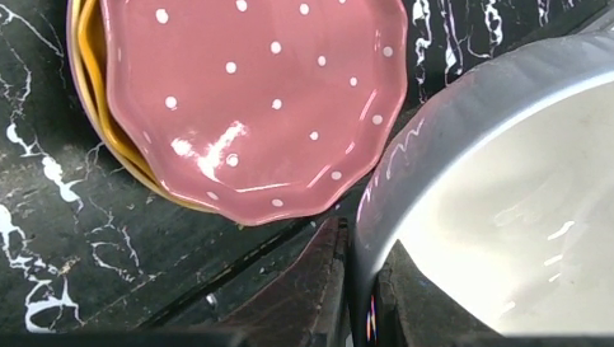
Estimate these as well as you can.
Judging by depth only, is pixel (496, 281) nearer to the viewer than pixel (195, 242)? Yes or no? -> Yes
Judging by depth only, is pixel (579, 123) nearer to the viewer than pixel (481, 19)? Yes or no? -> Yes
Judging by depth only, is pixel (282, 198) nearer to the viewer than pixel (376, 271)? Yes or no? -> No
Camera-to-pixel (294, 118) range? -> Around 33.8 centimeters
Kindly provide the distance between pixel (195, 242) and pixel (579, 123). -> Around 27.9 centimeters
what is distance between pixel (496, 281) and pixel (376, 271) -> Around 7.8 centimeters
